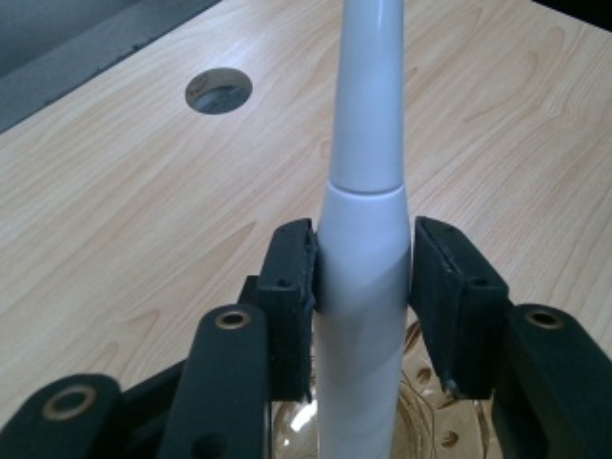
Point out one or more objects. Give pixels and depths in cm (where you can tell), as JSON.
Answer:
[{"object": "glass cup", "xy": [414, 414]}, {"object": "white electric toothbrush", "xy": [366, 259], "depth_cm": 8.9}]

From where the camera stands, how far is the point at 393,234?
89mm

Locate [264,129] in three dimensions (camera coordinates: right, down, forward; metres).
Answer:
(-0.028, -0.069, 0.286)

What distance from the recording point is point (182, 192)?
263mm

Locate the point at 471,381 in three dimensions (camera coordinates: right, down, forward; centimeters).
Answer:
(3.1, 2.9, 7.6)

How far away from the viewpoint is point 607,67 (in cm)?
30.2

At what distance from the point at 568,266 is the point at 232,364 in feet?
0.741

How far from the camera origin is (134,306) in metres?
0.226

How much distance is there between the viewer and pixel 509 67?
30.7cm

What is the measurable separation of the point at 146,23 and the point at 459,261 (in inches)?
59.00

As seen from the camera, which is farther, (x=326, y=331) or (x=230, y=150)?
(x=230, y=150)

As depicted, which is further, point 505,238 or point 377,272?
point 505,238

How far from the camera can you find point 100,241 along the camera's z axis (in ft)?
0.814

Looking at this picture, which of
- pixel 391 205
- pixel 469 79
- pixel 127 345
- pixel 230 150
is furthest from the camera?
pixel 469 79

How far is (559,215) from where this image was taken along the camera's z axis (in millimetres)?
240

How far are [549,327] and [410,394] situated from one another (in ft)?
0.429

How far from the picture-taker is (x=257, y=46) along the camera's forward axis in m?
0.331

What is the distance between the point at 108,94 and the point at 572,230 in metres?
0.327
